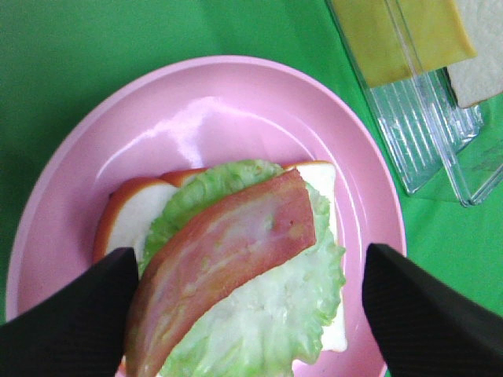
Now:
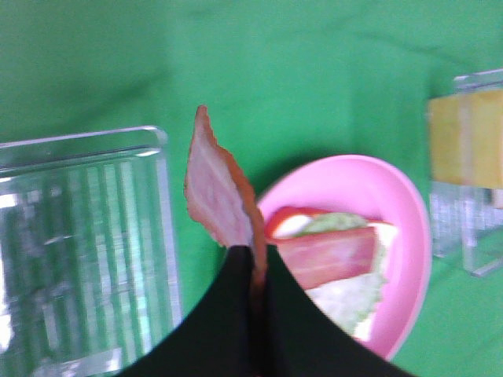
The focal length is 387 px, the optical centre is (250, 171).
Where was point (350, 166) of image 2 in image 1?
[225, 83]
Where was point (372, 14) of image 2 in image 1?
out of view
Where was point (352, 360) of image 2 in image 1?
on the gripper
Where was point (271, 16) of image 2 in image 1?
out of view
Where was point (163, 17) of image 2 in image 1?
out of view
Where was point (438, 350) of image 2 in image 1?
hidden
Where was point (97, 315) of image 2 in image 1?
out of view
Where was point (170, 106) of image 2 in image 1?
out of view
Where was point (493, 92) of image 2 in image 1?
out of view
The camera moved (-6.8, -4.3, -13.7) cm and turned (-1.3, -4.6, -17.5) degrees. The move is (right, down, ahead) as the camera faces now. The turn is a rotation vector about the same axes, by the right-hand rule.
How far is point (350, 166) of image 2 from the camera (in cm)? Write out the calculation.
Same point in image 1: (225, 83)
Lens distortion: small
With the camera's turn undone = (225, 83) rotated by (1.3, 4.6, 17.5) degrees = (285, 75)
Disparity in y = 75 - 166 = -91 px
Pixels from centre = 75 - 171 = -96 px
Depth = (focal length · move down - pixels from centre · move ahead) / disparity = (387 · (-4.3) - (-96) · (-13.7)) / (-91) = (-1664.1 - 1315.2) / (-91) = -2979.3 / (-91) = 32.7 cm
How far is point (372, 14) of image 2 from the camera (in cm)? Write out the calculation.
Same point in image 1: out of view, so can't triangulate
Depth ≈ 36.1 cm
